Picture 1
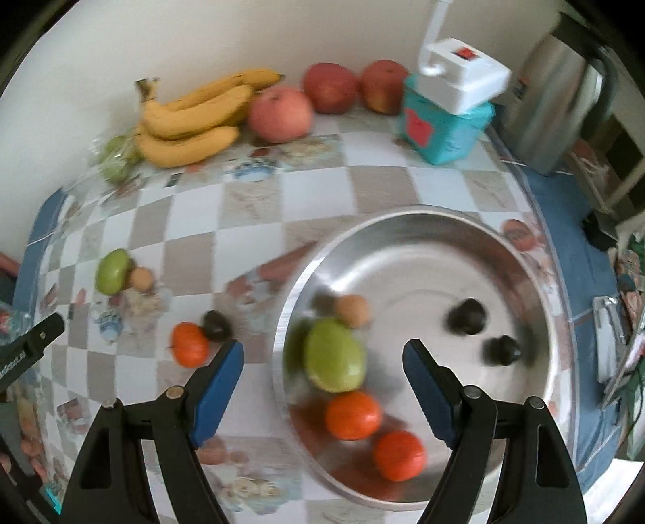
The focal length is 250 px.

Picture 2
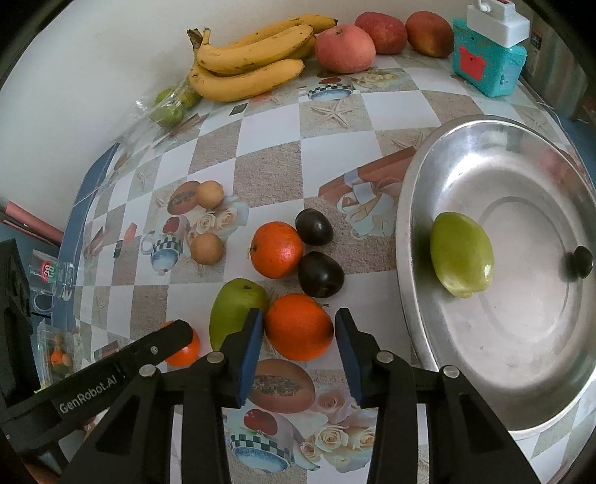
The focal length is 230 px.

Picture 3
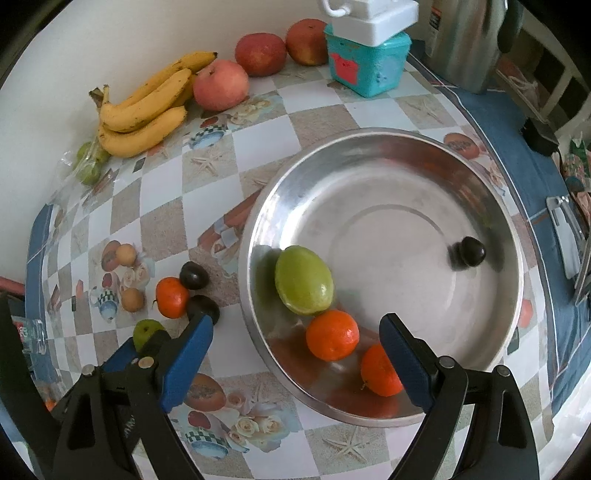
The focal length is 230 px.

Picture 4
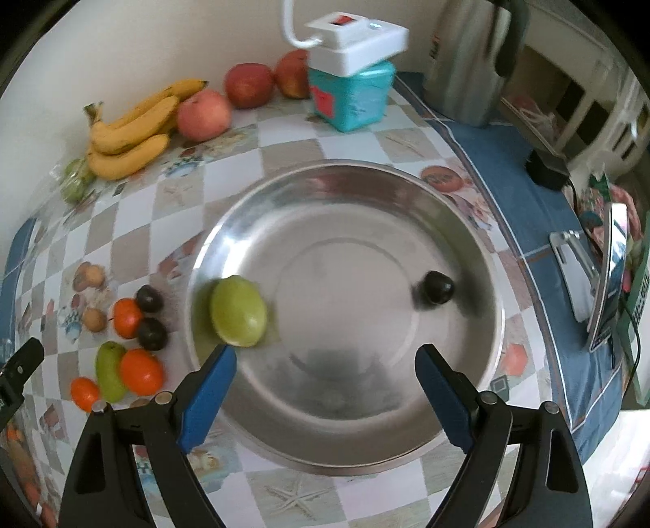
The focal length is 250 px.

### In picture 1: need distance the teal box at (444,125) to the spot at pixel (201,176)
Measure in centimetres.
26.4 cm

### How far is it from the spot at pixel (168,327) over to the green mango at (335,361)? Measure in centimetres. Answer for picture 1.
15.7 cm

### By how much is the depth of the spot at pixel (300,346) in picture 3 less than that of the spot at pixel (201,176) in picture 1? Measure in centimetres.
9.1 cm

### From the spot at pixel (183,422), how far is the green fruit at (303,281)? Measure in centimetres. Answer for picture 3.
19.3 cm

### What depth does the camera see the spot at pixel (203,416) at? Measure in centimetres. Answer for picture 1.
6.6 cm

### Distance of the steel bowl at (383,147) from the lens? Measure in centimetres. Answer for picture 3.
17.0 cm

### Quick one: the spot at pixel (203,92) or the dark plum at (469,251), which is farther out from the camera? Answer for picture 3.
The spot at pixel (203,92)

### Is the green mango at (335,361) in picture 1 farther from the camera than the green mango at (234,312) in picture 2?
Yes

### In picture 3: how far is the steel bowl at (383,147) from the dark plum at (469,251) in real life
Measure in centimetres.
11.3 cm

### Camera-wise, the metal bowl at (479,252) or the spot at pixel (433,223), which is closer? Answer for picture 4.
The metal bowl at (479,252)

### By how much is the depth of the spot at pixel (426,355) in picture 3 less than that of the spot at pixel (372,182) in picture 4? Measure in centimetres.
12.7 cm

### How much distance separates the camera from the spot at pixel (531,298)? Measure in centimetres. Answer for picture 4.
17.9 cm

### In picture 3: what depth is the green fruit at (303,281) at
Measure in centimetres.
14.4 cm

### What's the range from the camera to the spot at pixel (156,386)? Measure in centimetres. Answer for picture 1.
17.5 cm

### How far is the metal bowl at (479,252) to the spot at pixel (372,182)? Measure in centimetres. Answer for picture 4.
10.5 cm

